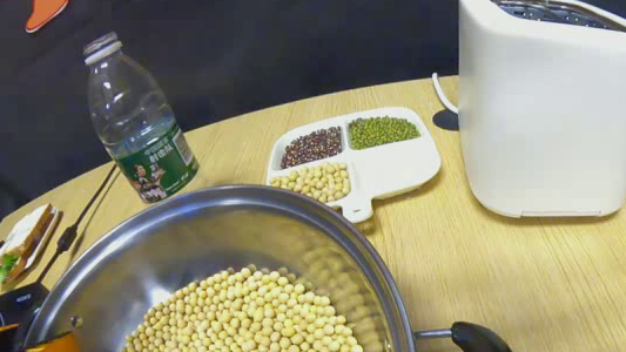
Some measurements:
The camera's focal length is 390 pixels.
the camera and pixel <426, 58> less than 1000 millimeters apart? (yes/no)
Yes
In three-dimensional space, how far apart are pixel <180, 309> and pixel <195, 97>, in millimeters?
474
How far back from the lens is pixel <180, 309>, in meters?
0.245
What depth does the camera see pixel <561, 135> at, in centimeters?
19.2
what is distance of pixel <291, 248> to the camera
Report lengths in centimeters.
22.4
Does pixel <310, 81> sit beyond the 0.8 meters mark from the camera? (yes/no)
No
